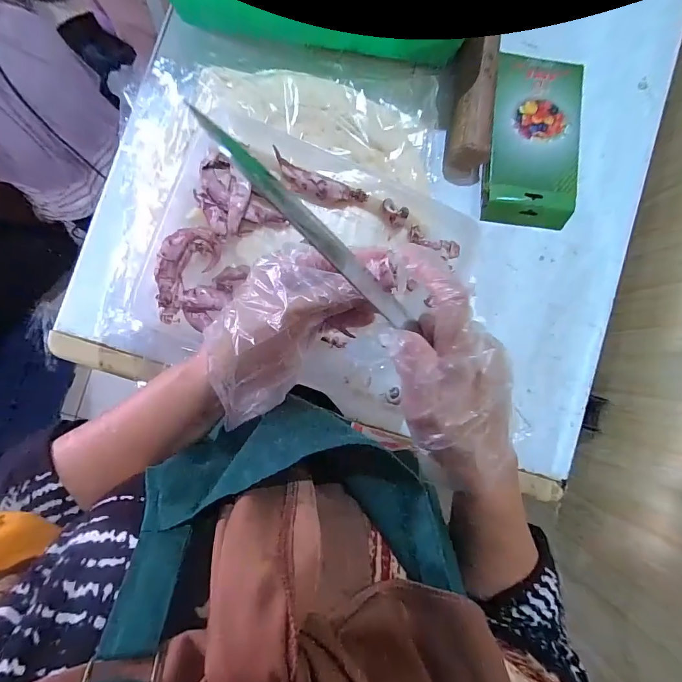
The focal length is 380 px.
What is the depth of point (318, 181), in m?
0.38
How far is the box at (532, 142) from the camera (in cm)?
48.0
